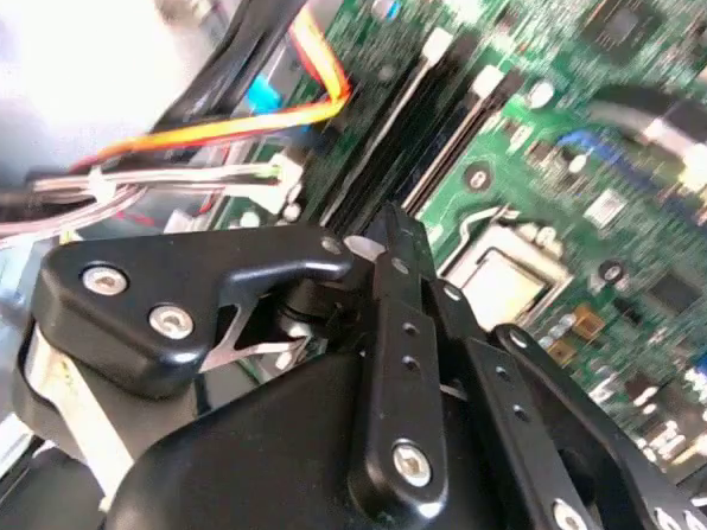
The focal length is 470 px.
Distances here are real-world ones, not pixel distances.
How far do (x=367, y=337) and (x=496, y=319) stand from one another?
0.135m

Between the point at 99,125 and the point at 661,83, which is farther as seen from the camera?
the point at 99,125

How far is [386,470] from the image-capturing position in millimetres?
62

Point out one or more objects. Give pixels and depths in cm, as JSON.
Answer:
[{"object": "green motherboard", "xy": [553, 139], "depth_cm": 18.2}]

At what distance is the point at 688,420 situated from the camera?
21.3 centimetres

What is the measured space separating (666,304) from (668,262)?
0.069 feet

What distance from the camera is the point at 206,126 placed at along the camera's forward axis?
0.457ft

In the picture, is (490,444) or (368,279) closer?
(490,444)

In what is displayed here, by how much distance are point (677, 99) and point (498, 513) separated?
0.107m

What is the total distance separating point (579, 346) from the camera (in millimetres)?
222

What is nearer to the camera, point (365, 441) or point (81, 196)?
point (365, 441)

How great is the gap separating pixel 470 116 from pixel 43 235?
15.2 cm

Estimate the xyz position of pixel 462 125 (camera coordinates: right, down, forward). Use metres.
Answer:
(0.041, -0.052, 0.175)

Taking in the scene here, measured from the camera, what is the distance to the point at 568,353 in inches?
8.55

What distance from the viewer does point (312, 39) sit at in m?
0.136

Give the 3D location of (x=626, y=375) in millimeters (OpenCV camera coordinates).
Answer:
(135, 54, 228)

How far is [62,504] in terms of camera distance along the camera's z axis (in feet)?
0.747

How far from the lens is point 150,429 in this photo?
0.069 m
